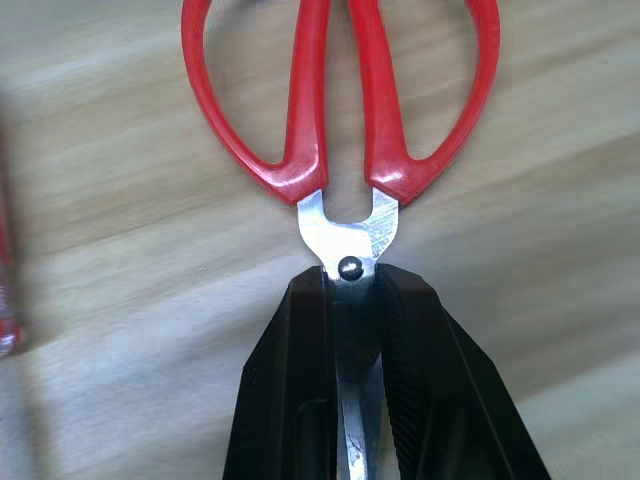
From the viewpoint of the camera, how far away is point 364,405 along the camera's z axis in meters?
0.09

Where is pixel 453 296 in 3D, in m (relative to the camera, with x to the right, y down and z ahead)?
(0.035, 0.015, 0.104)

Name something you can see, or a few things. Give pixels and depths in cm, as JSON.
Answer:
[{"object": "red-handled scissors", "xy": [308, 110], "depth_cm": 10.2}]

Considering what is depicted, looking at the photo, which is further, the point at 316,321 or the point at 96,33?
the point at 96,33

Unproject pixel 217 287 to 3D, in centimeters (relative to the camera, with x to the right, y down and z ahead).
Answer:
(-2.7, 1.2, 10.6)

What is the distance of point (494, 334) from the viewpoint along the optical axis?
0.339ft

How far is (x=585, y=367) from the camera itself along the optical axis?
102 mm

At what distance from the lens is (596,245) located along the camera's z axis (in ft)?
0.35

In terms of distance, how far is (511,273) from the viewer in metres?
0.10

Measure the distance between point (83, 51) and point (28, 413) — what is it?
0.10 meters

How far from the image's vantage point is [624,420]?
0.10m

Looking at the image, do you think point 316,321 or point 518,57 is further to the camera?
point 518,57

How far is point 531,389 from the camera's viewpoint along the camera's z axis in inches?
3.99

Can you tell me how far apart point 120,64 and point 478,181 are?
110mm

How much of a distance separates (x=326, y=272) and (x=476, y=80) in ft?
0.22

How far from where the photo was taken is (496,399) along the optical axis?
0.205 feet

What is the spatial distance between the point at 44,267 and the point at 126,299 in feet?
0.08
